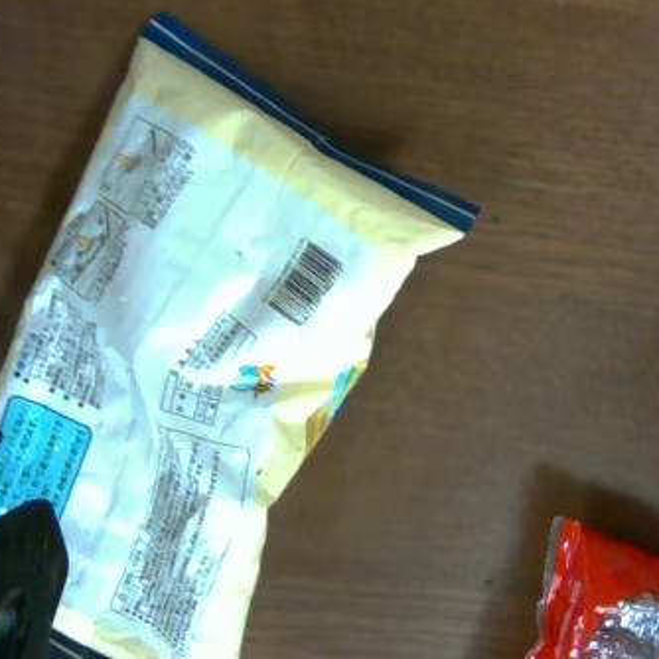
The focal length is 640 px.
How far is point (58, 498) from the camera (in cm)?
23.6
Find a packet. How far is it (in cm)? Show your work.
Location: (243, 237)
Edge pixels: (32, 289), (315, 444)
Size in pixels = √((315 − 32)² + (444 − 289)²) = 323 px
Real size ≈ 11.7 cm
Depth = focal length × real size ÷ size in pixels = 640 × 11.7 ÷ 323 = 23.2 cm
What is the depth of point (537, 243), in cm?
24.3
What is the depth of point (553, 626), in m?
0.252
